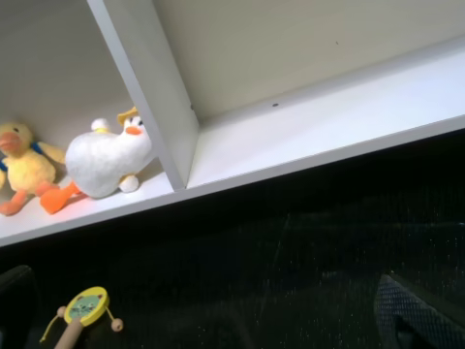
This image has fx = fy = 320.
> Suppose the gripper grabbed at its current spot and missed the rattle; from the camera's view, was the miss to the left or right of the rattle?
Right
> Suppose the white plush duck at [107, 156] stays put and the yellow plush duck at [25, 165] gets nudged away from it. Seen from the camera, does the yellow plush duck at [25, 165] slide left or right?
Left
> Pushing the white plush duck at [107, 156] over toward the yellow plush duck at [25, 165]: right or left, camera view?
Left
> If the gripper ignored the item closer to the image's bottom edge, which of the rattle or the yellow plush duck at [25, 165] would it pick?
The yellow plush duck
> Moving sideways at a steady speed, the rattle would exit the picture quickest by heading which way, right or left?
Left
